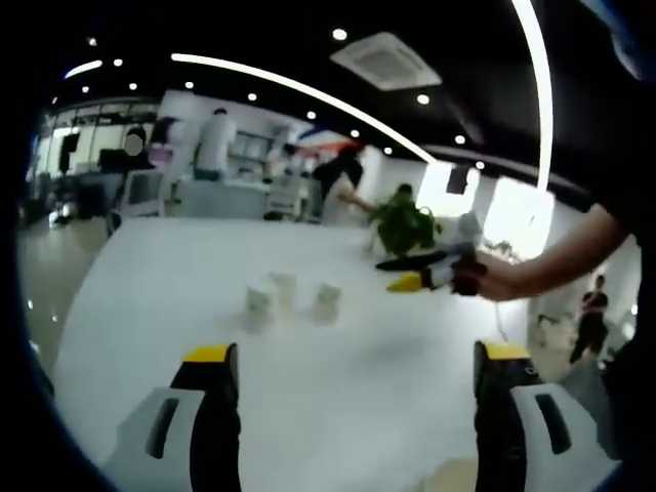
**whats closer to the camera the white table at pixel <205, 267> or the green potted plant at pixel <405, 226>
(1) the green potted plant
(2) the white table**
2

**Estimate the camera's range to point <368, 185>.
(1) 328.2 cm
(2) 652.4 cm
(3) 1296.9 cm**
2

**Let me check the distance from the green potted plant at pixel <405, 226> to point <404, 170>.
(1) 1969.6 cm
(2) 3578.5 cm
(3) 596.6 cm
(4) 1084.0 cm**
3

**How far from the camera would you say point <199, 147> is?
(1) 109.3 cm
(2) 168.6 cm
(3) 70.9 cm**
2

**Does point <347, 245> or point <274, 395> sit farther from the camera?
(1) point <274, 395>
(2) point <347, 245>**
2

